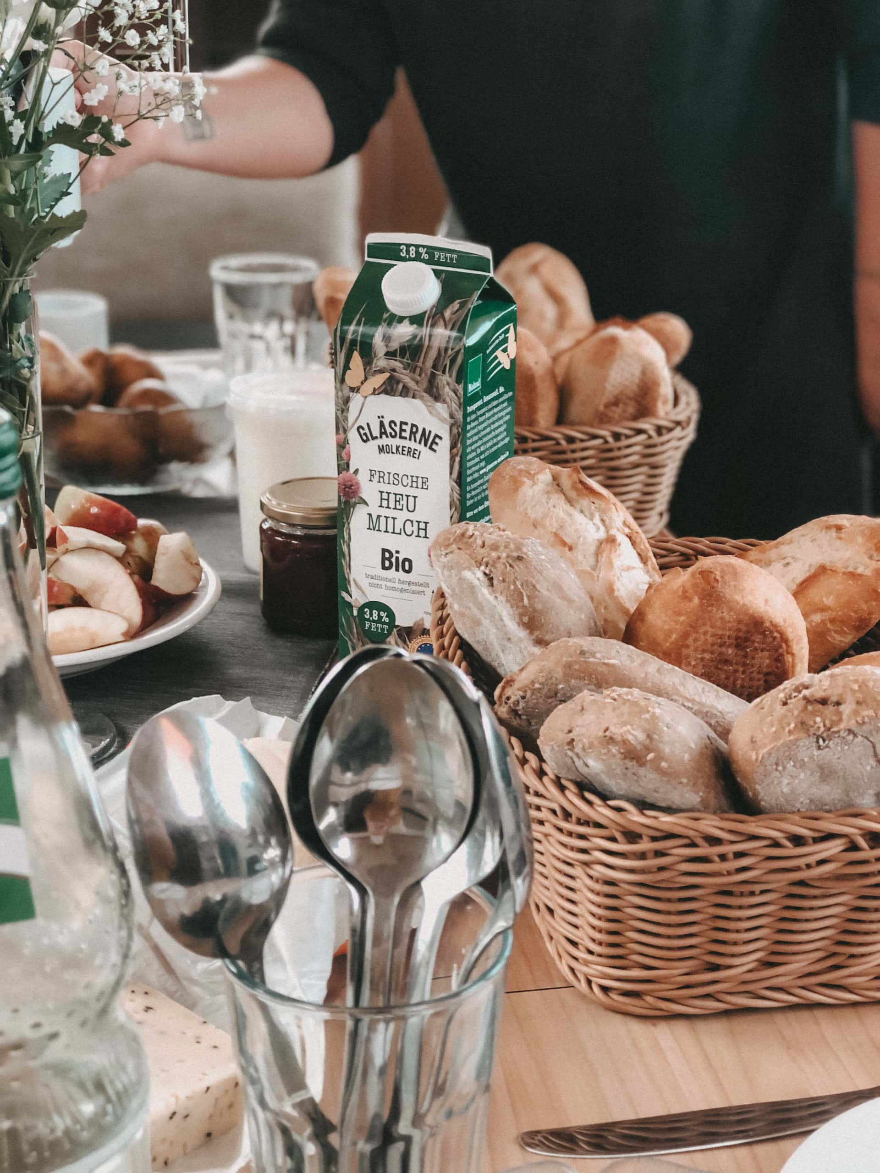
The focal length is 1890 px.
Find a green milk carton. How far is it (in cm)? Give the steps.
Pixel: (415, 422)
Edges: (384, 641), (443, 239)
Span in pixels = √((443 − 384)² + (641 − 239)²) = 406 px
Real span ≈ 19.3 cm
Distance from the camera = focal length × real span ÷ span in pixels = 1890 × 19.3 ÷ 406 = 89.8 cm
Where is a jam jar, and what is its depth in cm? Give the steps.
Pixel: (299, 556)
Edges: (299, 478), (300, 635)
Span in pixels = √((300 − 299)² + (635 − 478)²) = 157 px
Real span ≈ 8.5 cm
Distance from the camera = focal length × real span ÷ span in pixels = 1890 × 8.5 ÷ 157 = 102.3 cm
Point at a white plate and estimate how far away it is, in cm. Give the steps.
Pixel: (151, 633)
Edges: (61, 676), (220, 591)
Span in pixels = √((220 − 61)² + (676 − 591)²) = 180 px
Real span ≈ 9.4 cm
Distance from the camera = focal length × real span ÷ span in pixels = 1890 × 9.4 ÷ 180 = 98.7 cm
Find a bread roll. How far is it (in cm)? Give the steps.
Pixel: (598, 676)
Edges: (502, 681), (744, 702)
Span in pixels = √((744 − 502)² + (702 − 681)²) = 243 px
Real span ≈ 9.8 cm
Distance from the camera = focal length × real span ÷ span in pixels = 1890 × 9.8 ÷ 243 = 76.2 cm
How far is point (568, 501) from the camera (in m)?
0.882
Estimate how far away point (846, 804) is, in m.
0.728
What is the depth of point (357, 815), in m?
0.638
